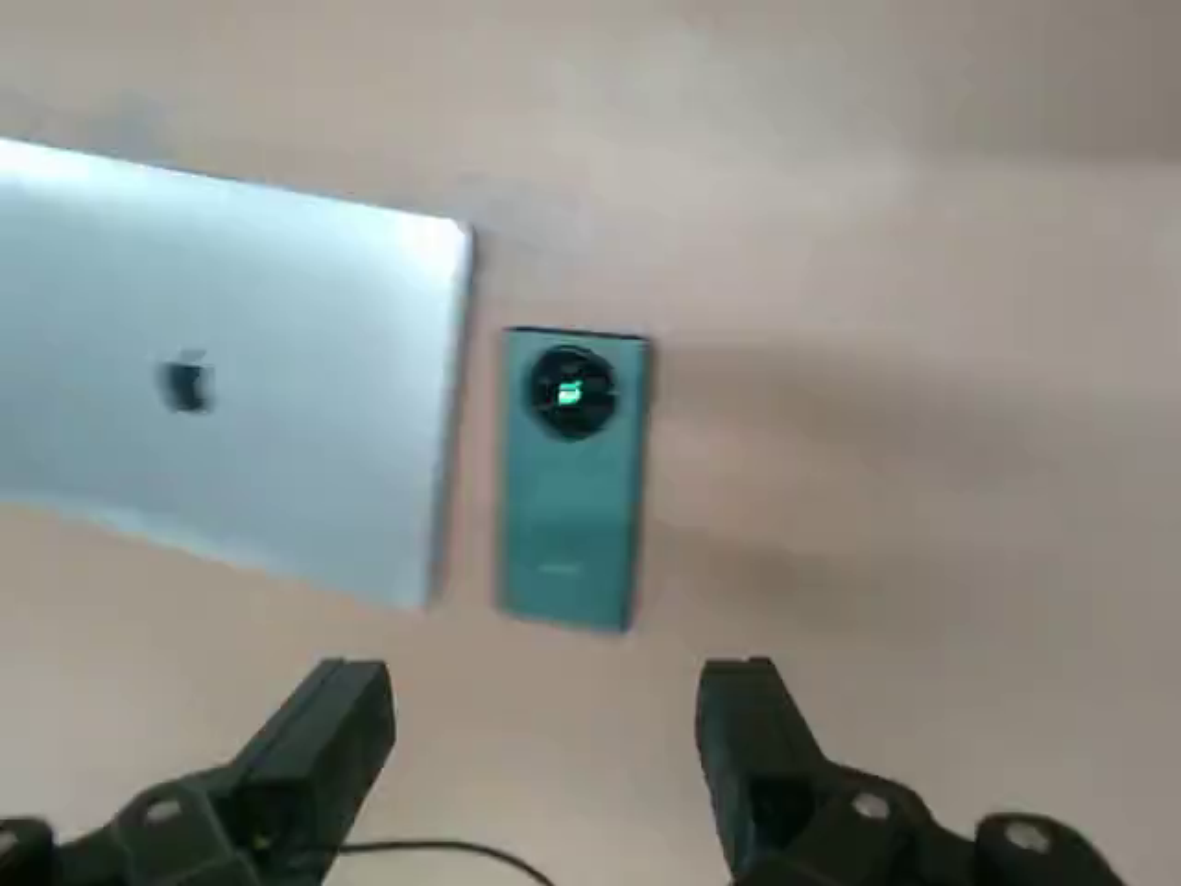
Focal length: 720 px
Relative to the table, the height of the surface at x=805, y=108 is 0.0 cm.
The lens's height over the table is 34.4 cm.
